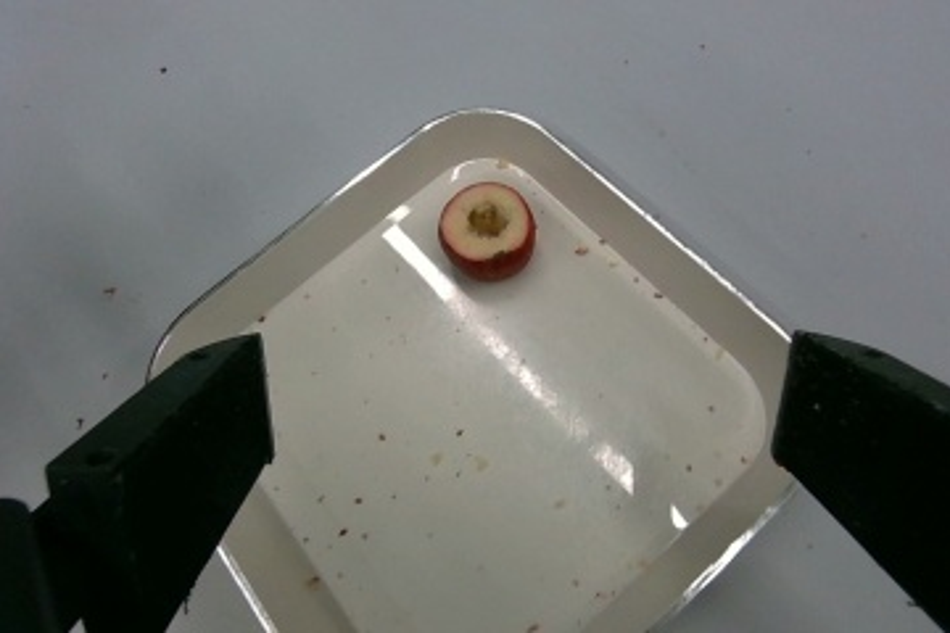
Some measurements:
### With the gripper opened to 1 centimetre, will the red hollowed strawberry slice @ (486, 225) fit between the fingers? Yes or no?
No.

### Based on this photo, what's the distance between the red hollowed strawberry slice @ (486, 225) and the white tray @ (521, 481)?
Around 7.6 centimetres, point to point.

